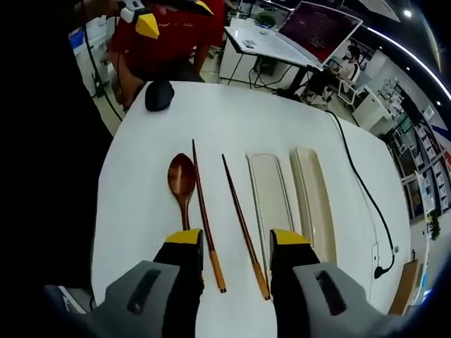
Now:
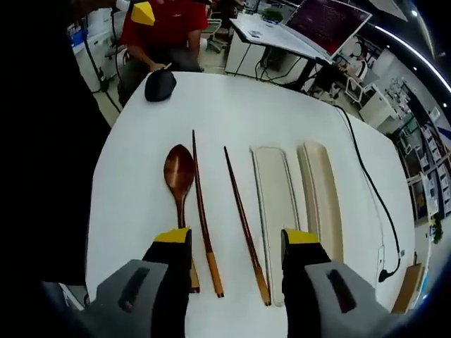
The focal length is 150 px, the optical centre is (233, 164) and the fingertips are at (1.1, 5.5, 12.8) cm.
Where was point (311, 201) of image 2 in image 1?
[304, 204]
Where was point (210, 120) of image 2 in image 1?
[208, 129]
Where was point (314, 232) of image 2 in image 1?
[307, 232]
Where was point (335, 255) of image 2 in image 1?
[328, 254]
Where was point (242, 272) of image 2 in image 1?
[241, 269]
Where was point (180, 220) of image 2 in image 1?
[184, 223]
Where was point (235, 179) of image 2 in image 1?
[233, 185]
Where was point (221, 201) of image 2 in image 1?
[221, 205]
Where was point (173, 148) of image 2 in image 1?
[175, 156]
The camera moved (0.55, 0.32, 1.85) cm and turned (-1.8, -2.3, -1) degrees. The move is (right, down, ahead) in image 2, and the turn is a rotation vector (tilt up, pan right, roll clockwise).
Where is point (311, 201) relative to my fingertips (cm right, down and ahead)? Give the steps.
Same point in image 1: (304, 204)
Lens distortion: too large to triangulate
Estimated depth ≈ 19.4 cm
Right of the camera ≈ 11.5 cm
Down from the camera ≈ 5.4 cm
From the fingertips = (right, down, depth) - fingertips = (11.5, 5.4, 19.4) - (1.1, 5.5, 12.8) = (10.4, -0.1, 6.6) cm
Between the fingers? no
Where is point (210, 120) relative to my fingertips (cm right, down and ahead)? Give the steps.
Same point in image 1: (208, 129)
Lens distortion: small
With the camera's turn undone = (208, 129) rotated by (1.8, 2.3, 1) degrees = (215, 124)
Shift in x = 215 - 210 = 5 px, too small to triangulate
Estimated depth ≈ 24.1 cm
Right of the camera ≈ -3.9 cm
Down from the camera ≈ -7.4 cm
From the fingertips = (right, down, depth) - fingertips = (-3.9, -7.4, 24.1) - (1.1, 5.5, 12.8) = (-5.0, -12.9, 11.3) cm
Between the fingers? no
